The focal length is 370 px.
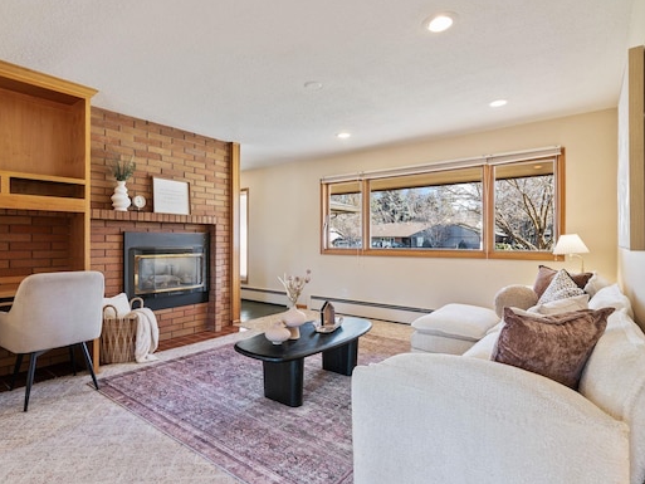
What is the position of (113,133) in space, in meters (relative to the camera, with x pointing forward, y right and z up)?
(3.55, -2.10, 1.08)

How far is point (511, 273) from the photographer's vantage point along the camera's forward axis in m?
4.28

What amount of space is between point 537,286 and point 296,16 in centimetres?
289

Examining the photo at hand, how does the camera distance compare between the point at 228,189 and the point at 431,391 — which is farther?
the point at 228,189

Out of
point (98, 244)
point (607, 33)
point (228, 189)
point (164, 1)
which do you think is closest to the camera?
point (164, 1)

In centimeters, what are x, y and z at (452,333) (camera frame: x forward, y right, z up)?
(299, 101, -72)

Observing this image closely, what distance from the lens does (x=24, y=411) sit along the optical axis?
2.27m

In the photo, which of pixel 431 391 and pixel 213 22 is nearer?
pixel 431 391

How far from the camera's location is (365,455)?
4.15ft

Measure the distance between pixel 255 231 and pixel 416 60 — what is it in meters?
4.49

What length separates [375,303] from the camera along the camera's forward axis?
206 inches

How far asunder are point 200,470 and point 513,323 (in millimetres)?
1589

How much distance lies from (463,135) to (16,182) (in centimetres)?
462

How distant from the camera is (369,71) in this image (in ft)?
9.11

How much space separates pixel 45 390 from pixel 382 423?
8.88 feet

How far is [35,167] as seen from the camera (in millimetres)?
2991

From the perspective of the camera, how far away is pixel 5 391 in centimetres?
257

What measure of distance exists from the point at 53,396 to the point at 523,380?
9.72 feet

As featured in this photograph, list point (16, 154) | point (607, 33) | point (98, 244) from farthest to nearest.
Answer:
point (98, 244) > point (16, 154) > point (607, 33)

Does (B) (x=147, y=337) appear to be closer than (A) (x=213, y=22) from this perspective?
No

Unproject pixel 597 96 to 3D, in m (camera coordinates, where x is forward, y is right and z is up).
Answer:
(3.45, 2.40, 1.28)

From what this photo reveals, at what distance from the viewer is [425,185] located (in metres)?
4.92

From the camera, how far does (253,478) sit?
1.75 meters
